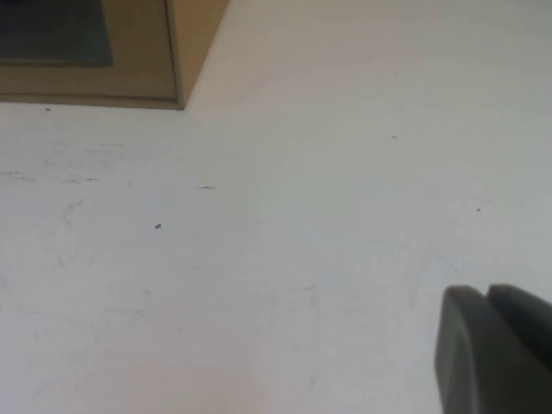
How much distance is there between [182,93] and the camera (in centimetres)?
44.3

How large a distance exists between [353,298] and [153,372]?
0.349 feet

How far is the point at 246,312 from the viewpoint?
0.294 meters

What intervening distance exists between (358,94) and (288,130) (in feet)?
0.253

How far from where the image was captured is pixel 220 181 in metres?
0.384

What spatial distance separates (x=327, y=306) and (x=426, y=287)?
2.14 inches

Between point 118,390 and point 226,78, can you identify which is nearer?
point 118,390

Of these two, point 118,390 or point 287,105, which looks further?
point 287,105

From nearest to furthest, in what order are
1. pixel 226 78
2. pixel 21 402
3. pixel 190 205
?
1. pixel 21 402
2. pixel 190 205
3. pixel 226 78

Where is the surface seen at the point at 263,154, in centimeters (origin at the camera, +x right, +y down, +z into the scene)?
(-0.9, -3.7, 40.8)

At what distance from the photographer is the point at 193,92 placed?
479 mm

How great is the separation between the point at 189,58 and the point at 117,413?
0.936ft

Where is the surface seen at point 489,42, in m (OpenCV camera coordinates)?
(0.194, -0.150, 0.540)

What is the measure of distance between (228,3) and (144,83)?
0.230 metres

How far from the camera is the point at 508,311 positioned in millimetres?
101

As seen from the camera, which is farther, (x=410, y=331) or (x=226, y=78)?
(x=226, y=78)

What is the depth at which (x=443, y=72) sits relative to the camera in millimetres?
497

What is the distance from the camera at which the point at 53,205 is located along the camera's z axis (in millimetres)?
367

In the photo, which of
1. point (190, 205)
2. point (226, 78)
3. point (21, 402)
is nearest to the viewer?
point (21, 402)

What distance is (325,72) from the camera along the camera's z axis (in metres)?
0.504

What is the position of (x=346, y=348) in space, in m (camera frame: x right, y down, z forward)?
(0.034, 0.068, 0.276)

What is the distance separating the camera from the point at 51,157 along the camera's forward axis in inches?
16.13

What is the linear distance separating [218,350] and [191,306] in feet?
0.107
